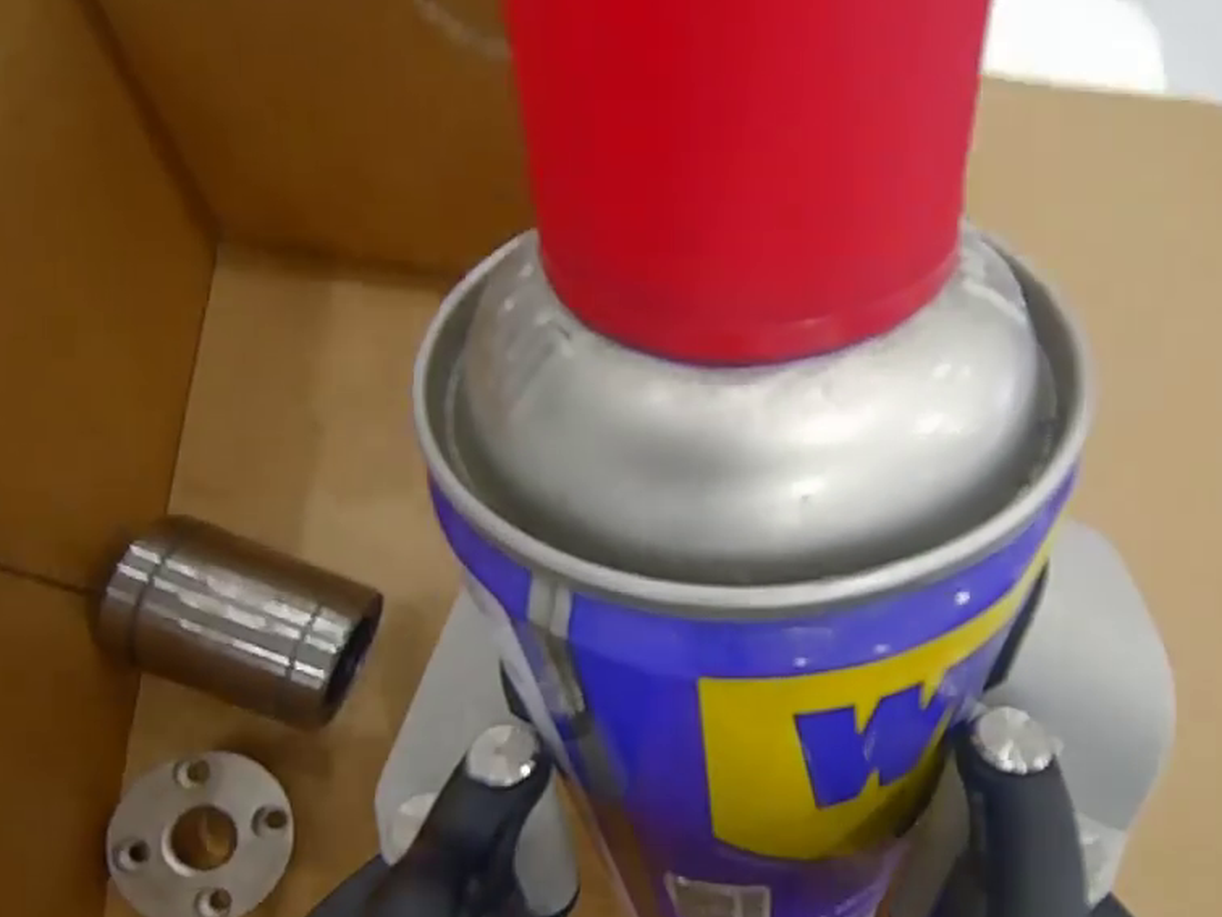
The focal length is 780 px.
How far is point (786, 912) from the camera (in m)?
0.107
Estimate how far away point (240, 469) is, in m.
0.287
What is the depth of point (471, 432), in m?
0.075
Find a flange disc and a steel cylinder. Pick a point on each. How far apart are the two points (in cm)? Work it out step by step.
Flange disc: at (198, 835), depth ≈ 25.8 cm
Steel cylinder: at (233, 621), depth ≈ 23.2 cm
Offset across the image ≈ 7.9 cm
Depth offset = 25.8 − 23.2 = 2.6 cm
Straight-line distance = √(offset across the image² + depth offset²) = √(7.9² + 2.6²) = 8.3 cm
